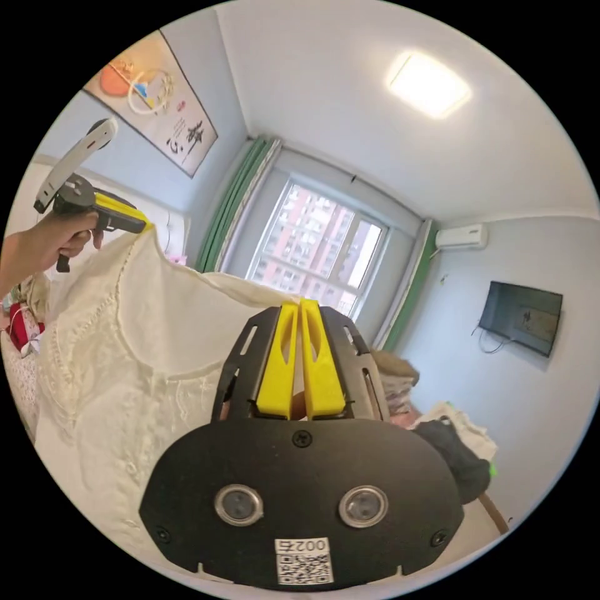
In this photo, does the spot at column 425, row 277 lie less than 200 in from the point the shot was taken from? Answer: yes
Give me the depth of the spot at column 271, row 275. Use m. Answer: approx. 3.148 m
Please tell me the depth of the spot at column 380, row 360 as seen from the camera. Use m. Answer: approx. 0.802 m
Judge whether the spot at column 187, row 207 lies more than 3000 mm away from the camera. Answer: no
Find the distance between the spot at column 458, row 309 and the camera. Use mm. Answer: approx. 2083 mm
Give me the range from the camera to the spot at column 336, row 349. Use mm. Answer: approx. 81 mm
